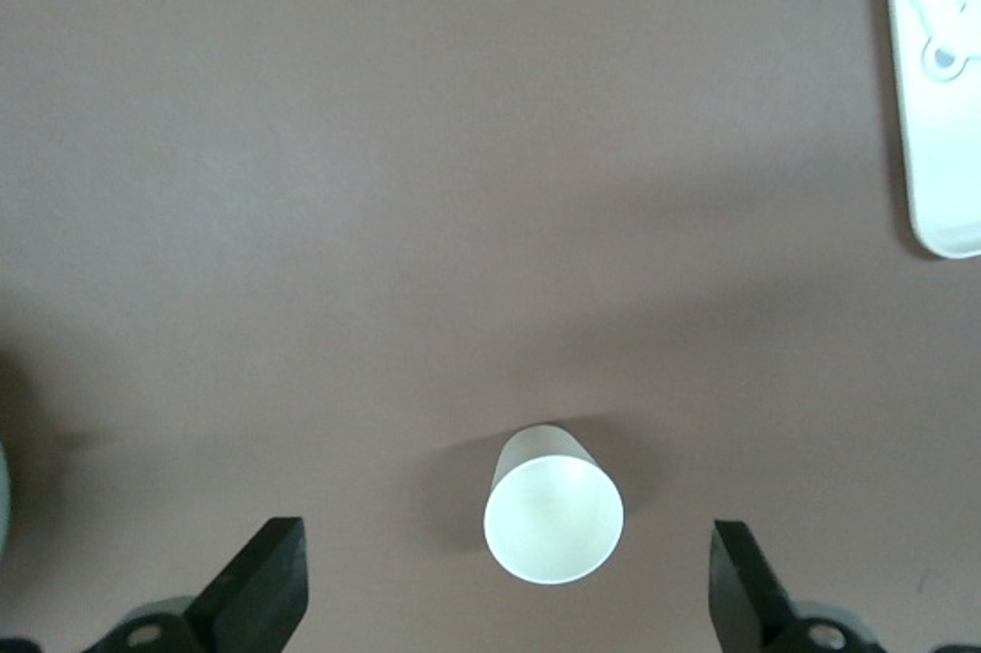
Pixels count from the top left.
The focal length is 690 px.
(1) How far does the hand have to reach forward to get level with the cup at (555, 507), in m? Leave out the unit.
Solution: 0.211
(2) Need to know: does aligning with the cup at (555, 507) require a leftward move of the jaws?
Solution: no
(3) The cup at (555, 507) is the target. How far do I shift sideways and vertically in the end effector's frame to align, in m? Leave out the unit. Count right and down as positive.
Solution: 0.012, 0.073
